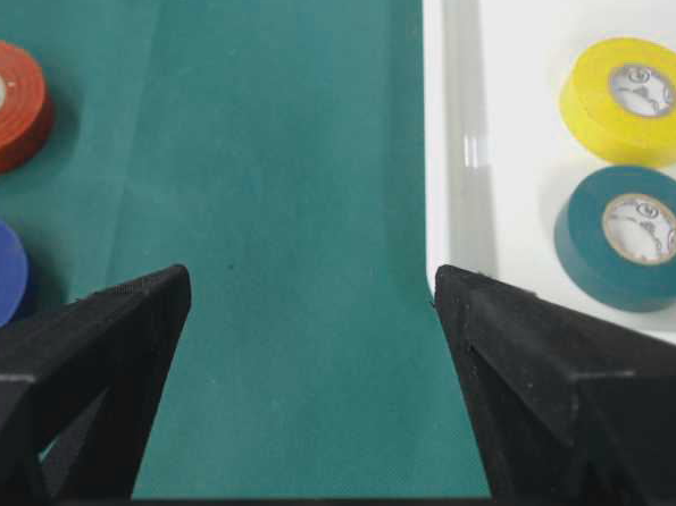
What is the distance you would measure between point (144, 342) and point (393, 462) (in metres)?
0.197

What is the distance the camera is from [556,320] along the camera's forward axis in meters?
0.111

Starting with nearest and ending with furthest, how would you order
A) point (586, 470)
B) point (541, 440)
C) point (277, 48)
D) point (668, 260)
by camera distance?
point (586, 470)
point (541, 440)
point (668, 260)
point (277, 48)

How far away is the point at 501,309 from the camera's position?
0.118 m

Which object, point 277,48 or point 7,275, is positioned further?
point 277,48

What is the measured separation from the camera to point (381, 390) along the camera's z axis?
0.316 m

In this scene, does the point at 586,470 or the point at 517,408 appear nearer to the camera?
the point at 586,470

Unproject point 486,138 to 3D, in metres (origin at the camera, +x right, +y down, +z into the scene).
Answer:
(0.077, -0.059, 0.385)

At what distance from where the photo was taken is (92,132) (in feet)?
1.209

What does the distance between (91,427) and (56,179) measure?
25.8 cm

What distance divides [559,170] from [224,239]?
174mm

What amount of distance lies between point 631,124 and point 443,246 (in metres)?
0.139

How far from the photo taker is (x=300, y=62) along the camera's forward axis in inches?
15.79

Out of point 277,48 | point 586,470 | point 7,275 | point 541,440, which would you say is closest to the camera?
point 586,470

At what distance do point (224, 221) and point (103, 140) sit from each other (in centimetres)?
7.7

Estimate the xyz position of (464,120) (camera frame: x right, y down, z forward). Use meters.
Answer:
(0.066, -0.070, 0.390)

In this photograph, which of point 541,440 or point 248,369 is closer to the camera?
point 541,440

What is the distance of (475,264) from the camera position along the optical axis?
0.350 metres

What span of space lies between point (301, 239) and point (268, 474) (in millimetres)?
110

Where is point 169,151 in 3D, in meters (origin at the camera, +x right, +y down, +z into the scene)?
(-0.084, -0.051, 0.367)

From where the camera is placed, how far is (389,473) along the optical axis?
300 mm

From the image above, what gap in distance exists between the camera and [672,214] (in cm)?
35.1

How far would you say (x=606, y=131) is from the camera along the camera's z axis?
373mm
